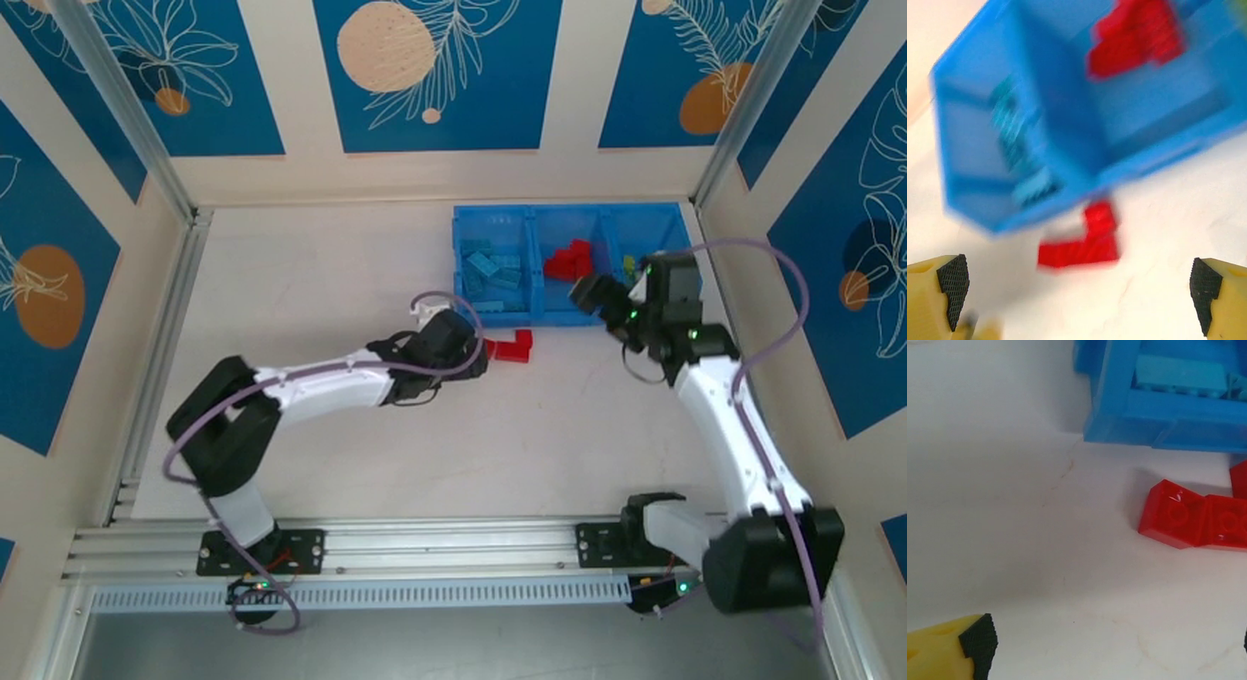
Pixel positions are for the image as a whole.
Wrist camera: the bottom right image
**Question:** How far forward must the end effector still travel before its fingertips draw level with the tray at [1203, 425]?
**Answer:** The tray at [1203, 425] is 9.3 centimetres ahead.

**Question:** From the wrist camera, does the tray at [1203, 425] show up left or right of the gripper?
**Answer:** right

